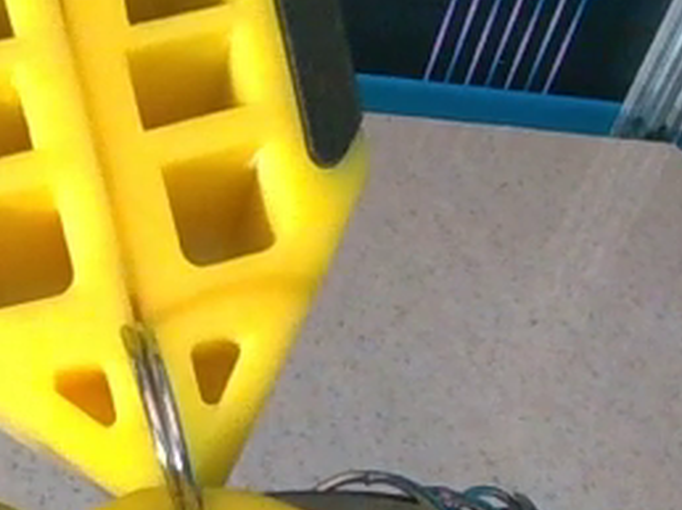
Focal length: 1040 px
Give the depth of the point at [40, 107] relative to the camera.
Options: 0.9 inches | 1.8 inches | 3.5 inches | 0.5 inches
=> 3.5 inches
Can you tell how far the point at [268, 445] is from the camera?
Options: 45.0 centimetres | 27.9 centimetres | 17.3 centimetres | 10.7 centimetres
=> 45.0 centimetres
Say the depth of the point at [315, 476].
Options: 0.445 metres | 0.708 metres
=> 0.445 metres
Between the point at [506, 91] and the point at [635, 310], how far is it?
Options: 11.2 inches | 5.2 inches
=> 11.2 inches
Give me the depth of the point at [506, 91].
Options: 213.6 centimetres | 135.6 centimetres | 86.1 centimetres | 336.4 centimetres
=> 86.1 centimetres
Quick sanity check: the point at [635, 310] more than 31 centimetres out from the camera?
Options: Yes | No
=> Yes
